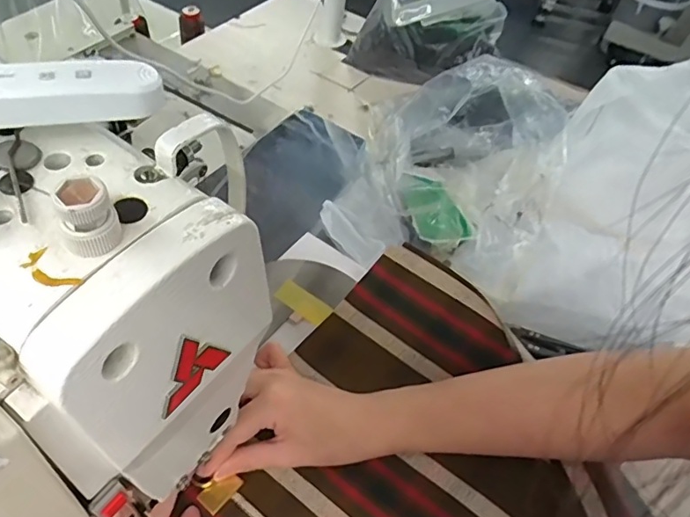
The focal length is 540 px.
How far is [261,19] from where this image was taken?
2.669ft

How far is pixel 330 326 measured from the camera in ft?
1.55

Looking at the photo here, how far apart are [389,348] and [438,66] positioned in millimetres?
425

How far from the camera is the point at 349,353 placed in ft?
1.49

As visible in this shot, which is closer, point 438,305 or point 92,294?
point 92,294

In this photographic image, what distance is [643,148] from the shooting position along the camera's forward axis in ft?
2.05

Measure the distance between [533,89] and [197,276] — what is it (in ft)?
1.64

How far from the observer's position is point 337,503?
14.75 inches

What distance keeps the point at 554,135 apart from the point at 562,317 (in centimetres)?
18.3

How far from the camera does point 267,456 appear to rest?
36.3cm

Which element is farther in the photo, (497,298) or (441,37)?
(441,37)

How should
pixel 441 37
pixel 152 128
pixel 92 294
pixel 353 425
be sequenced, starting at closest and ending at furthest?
1. pixel 92 294
2. pixel 353 425
3. pixel 152 128
4. pixel 441 37

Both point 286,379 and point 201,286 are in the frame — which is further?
point 286,379

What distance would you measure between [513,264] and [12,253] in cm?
42.0

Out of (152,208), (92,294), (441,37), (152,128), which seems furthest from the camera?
(441,37)

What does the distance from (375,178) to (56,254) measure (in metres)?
0.36

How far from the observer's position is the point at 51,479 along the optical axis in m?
0.17

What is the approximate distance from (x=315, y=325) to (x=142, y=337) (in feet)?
1.01

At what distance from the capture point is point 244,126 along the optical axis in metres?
0.65

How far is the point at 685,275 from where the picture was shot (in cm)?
55.4

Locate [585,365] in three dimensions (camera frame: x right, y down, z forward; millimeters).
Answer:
(158, 73, 389)

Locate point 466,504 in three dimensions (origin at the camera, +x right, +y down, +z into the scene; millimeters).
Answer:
(84, 174, 391)

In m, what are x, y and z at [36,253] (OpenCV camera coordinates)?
(-0.101, -0.002, 0.164)
